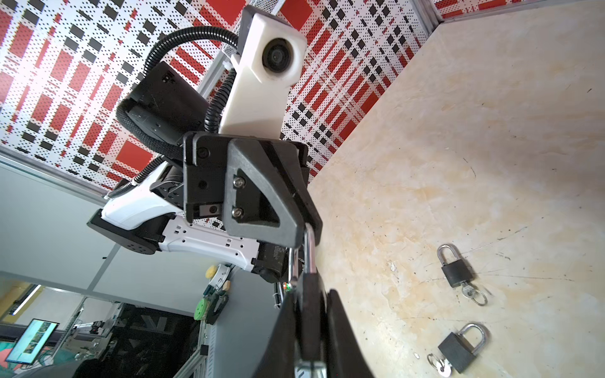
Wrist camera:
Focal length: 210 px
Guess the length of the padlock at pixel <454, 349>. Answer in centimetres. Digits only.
6.2

